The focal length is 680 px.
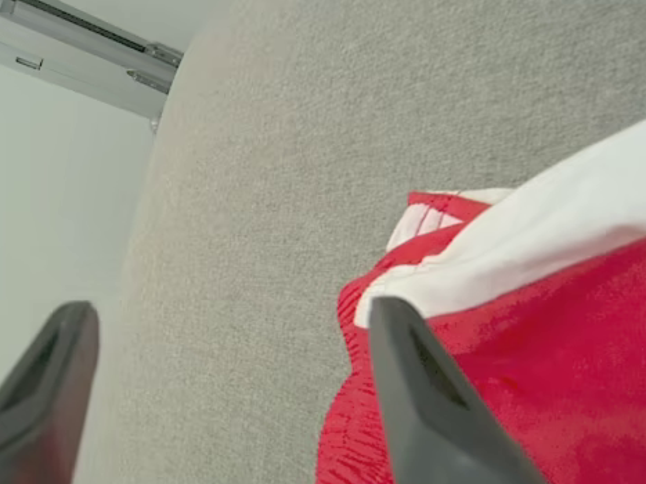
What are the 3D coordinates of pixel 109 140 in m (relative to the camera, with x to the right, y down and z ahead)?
(-0.324, -0.155, 1.009)

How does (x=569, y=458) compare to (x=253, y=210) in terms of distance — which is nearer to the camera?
(x=569, y=458)

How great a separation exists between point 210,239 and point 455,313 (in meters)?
0.25

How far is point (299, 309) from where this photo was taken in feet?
1.04

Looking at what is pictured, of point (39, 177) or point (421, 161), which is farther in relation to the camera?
point (39, 177)

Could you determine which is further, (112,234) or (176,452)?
(112,234)

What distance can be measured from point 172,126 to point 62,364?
50.7 centimetres

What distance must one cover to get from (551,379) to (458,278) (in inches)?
1.38

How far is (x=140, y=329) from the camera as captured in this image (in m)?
0.49

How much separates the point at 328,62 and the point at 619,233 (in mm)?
223

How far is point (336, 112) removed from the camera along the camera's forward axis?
0.34m

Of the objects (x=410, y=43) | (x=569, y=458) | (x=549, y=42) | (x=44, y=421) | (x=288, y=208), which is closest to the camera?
(x=44, y=421)

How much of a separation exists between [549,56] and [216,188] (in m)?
0.24

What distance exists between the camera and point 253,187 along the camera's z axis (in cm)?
39.2

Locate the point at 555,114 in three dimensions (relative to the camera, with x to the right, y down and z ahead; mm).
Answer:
(73, -40, 234)

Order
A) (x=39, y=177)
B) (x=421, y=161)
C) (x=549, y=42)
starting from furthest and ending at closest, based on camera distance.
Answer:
(x=39, y=177)
(x=421, y=161)
(x=549, y=42)

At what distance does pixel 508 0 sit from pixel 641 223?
12.8 cm

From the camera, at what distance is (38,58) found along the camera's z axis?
0.97 m

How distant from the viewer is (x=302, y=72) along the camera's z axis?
1.281ft

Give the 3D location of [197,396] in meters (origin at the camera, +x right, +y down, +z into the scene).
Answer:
(-0.072, 0.089, 0.382)

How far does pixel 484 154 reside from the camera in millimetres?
253

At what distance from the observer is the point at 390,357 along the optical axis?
0.321 feet

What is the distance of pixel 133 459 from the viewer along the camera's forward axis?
0.44m
